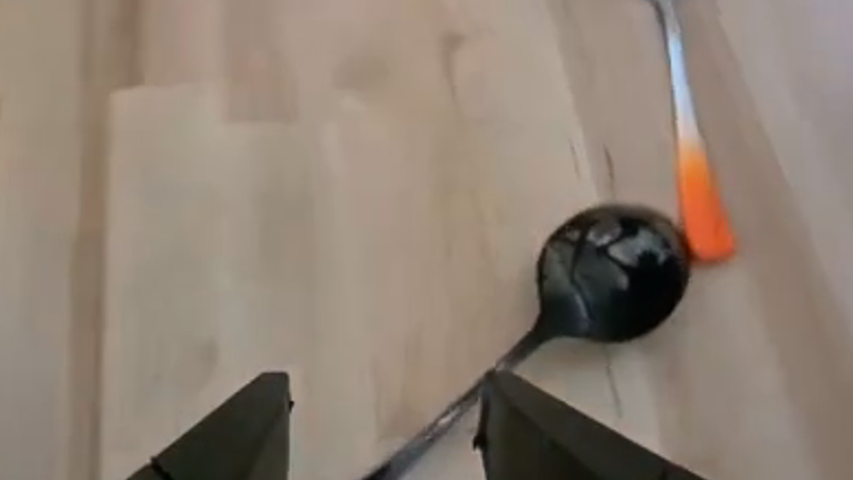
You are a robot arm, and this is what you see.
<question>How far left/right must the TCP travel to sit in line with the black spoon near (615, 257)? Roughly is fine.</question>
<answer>Right: 9 cm.</answer>
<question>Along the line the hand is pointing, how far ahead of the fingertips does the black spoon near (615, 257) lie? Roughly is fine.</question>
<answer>13 cm.</answer>
